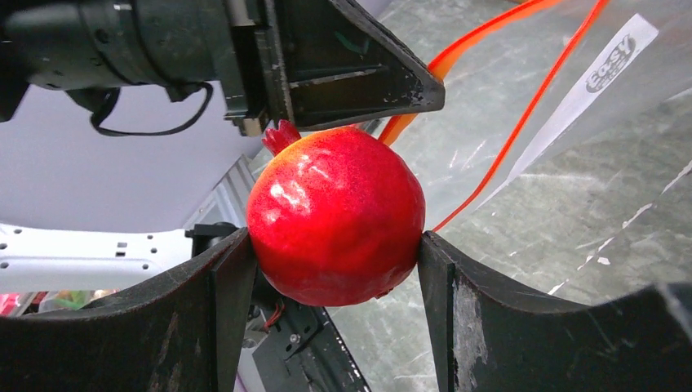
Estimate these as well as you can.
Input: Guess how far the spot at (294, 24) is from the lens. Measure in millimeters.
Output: 159 millimeters, roughly.
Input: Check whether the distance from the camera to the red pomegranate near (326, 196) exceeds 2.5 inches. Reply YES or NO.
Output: YES
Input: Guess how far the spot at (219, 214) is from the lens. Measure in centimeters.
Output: The spot at (219, 214) sits about 65.8 centimeters away.
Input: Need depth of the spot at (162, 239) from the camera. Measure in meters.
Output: It's about 0.379 meters away.
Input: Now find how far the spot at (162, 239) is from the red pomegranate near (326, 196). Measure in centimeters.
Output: Best guess: 33.0 centimeters.
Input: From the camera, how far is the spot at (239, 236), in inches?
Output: It's roughly 5.1 inches from the lens.
